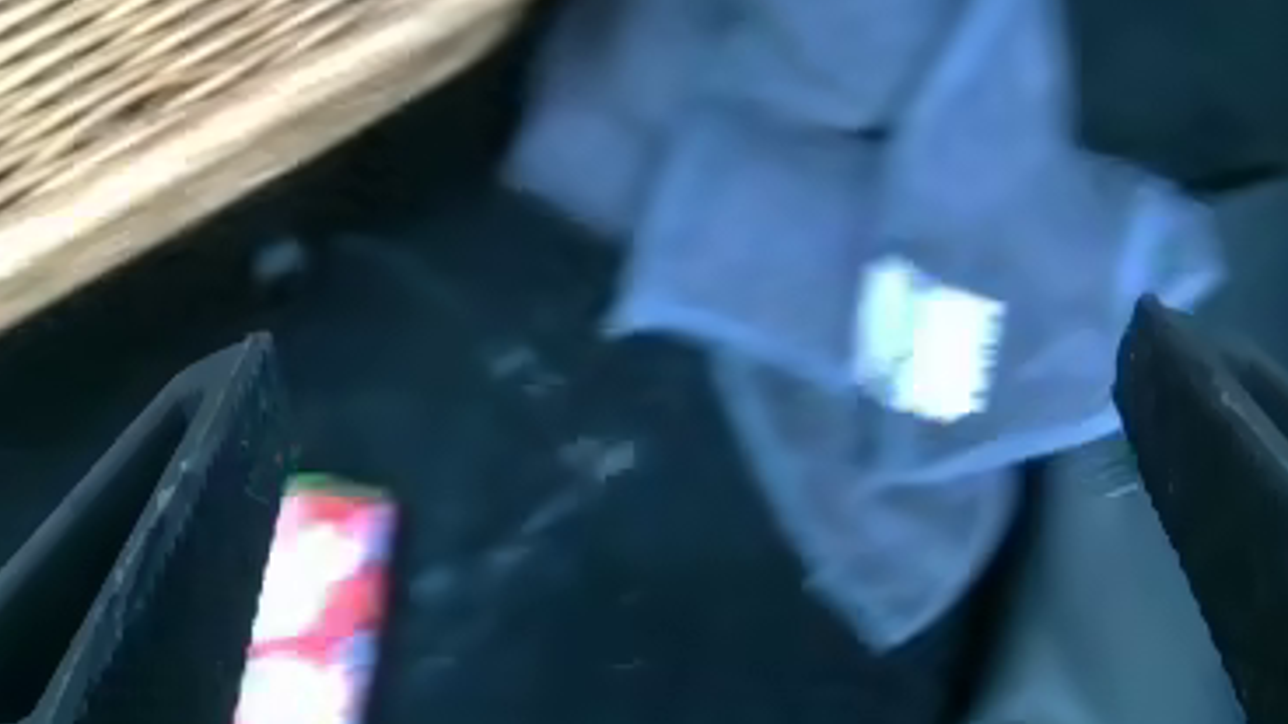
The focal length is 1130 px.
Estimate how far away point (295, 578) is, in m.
0.239
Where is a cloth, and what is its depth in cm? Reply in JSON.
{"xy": [799, 117], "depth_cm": 24.2}
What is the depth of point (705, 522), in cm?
28.3
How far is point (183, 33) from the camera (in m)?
0.238
